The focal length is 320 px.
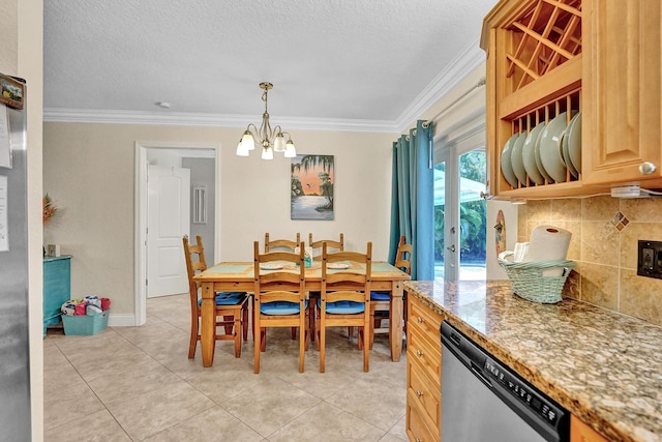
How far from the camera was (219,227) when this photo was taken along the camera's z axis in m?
3.79

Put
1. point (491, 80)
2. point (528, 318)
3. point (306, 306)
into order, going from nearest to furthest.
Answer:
point (528, 318) → point (491, 80) → point (306, 306)

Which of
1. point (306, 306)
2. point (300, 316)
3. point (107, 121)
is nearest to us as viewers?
point (300, 316)

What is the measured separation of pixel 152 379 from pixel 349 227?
2454mm

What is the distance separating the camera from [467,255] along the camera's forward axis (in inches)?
110

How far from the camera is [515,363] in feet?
2.76

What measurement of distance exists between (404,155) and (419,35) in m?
1.46

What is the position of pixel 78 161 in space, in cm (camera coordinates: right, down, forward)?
(-286, -67, 363)

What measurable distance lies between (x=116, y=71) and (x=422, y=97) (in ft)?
8.73

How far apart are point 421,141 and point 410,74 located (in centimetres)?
64

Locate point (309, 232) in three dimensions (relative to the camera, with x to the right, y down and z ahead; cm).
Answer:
(-26, 14, 390)

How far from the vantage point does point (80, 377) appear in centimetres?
247

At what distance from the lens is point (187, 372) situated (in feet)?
8.34

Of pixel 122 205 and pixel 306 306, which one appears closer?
pixel 306 306

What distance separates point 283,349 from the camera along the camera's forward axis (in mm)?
2977

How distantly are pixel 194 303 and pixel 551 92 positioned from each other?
278cm

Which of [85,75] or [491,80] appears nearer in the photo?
[491,80]

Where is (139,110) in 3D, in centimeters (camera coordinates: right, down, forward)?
(-212, -122, 355)

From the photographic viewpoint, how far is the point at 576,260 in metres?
1.40

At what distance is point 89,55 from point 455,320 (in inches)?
117

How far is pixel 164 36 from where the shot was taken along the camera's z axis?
2.10 meters

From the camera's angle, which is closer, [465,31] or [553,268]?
[553,268]

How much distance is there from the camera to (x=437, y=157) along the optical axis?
3.34m
